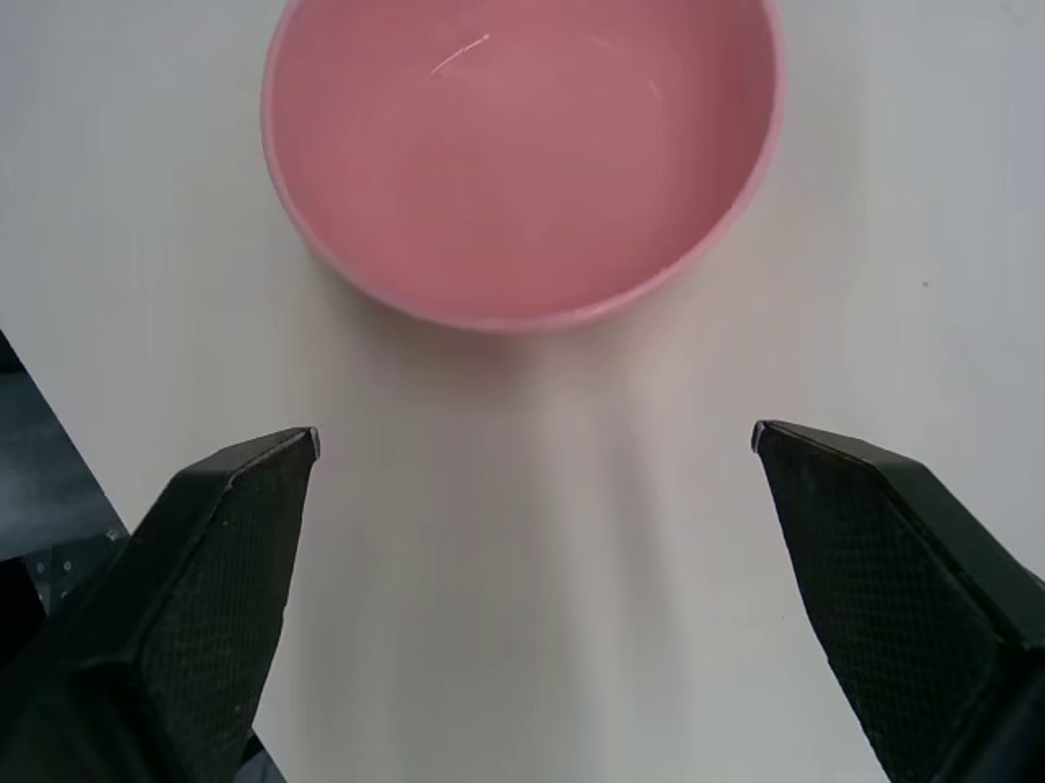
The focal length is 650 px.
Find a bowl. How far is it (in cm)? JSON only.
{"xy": [502, 163], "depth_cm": 22.3}
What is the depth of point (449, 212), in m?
0.219
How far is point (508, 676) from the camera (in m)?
0.196
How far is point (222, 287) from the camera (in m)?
0.233
